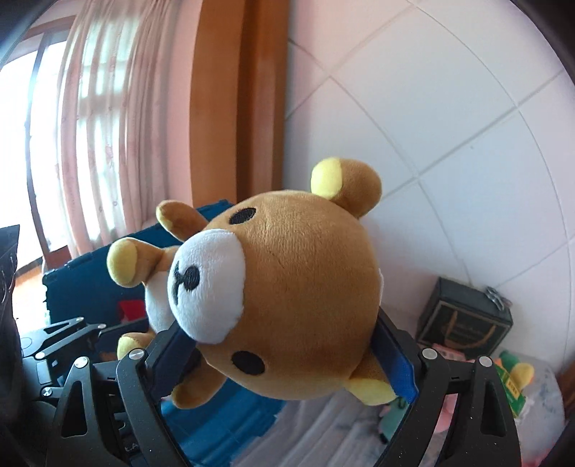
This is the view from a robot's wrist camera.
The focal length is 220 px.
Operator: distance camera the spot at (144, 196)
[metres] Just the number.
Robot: 1.213
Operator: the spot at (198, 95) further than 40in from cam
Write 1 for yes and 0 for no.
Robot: 0
